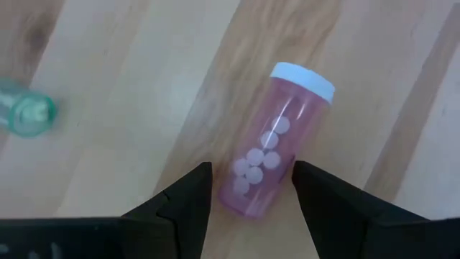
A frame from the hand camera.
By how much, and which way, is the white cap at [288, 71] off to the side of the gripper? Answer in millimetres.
11 mm right, more or less.

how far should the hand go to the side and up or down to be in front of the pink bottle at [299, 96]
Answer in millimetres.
You'd go 15 mm right and 38 mm up.

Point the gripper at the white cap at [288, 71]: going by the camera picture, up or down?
Go up to aim at the white cap at [288, 71].

